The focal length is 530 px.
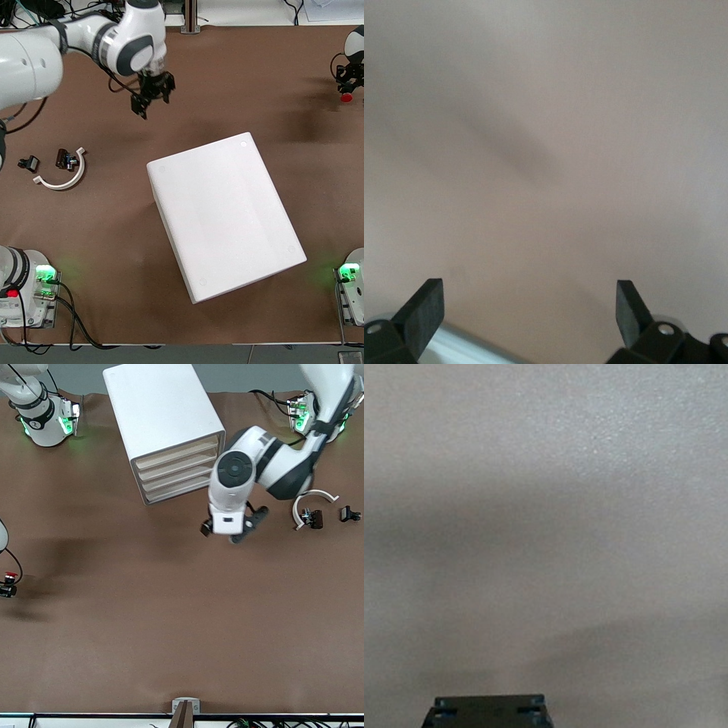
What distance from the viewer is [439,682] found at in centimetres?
19.2

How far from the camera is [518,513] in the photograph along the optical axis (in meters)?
0.184

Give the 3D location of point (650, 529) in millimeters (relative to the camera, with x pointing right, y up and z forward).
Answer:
(36, 6, 186)

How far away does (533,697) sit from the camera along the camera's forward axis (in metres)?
0.157

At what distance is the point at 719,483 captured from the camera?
184 millimetres

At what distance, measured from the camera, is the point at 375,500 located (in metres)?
0.182

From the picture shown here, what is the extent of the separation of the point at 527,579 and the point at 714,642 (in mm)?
72

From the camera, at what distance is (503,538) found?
7.27 inches

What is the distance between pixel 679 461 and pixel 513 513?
5.9 cm

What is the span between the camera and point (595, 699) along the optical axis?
194 millimetres

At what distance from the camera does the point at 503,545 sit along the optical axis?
185 millimetres

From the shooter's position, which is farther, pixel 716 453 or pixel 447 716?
pixel 716 453

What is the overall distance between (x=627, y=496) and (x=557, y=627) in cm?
5.2

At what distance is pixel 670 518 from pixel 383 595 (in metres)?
0.104

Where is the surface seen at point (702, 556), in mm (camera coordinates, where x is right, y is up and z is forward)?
(55, -4, 187)

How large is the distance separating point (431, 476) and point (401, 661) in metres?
0.068

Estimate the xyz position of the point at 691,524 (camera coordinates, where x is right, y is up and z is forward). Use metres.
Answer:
(0.050, 0.007, 0.186)

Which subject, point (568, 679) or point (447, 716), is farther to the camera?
point (568, 679)

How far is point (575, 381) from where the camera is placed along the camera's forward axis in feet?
0.584

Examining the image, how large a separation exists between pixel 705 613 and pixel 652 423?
69mm

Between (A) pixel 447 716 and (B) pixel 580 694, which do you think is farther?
(B) pixel 580 694
